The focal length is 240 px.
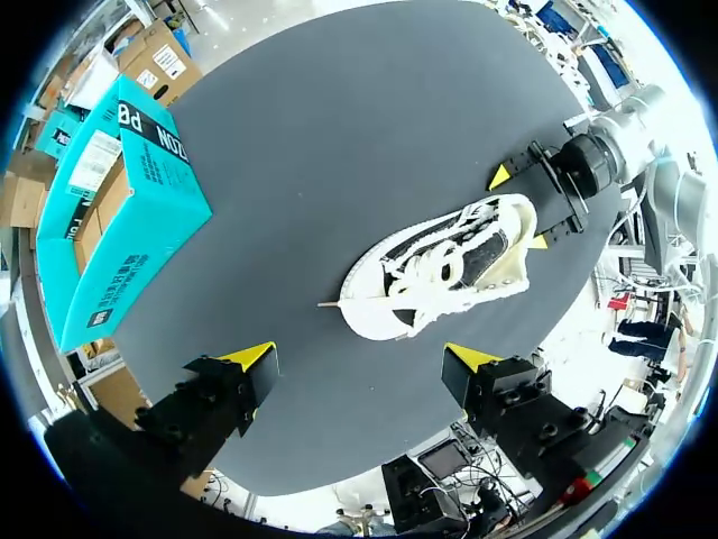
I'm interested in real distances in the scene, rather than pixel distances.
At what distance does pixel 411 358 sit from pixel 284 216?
234mm

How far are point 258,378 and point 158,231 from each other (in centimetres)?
21.7

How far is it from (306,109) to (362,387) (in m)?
0.371

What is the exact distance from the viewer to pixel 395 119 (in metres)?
0.267

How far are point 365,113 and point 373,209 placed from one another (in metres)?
0.132

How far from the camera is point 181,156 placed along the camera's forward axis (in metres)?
0.224

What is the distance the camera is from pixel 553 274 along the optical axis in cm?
29.6

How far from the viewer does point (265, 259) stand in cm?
26.2

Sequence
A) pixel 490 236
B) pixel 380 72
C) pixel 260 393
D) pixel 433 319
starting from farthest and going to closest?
pixel 380 72
pixel 433 319
pixel 490 236
pixel 260 393

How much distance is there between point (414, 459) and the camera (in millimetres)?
768

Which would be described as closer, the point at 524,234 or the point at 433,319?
the point at 433,319

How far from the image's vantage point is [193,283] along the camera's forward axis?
256 millimetres

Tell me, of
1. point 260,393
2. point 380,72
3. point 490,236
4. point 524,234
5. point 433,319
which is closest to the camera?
point 260,393

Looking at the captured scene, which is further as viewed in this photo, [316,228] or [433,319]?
[316,228]

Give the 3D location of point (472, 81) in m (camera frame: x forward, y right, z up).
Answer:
(0.273, 0.185, 0.303)

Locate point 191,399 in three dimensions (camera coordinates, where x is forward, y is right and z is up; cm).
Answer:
(4.8, -5.0, -4.0)

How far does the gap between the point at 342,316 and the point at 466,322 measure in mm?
161

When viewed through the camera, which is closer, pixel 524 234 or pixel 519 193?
pixel 524 234

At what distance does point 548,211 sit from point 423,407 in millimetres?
360

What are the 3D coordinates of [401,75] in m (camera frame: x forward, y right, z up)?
(0.265, 0.059, 0.277)

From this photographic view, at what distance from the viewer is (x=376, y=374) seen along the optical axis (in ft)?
0.912

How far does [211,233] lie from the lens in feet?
0.838

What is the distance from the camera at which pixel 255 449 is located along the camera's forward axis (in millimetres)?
270
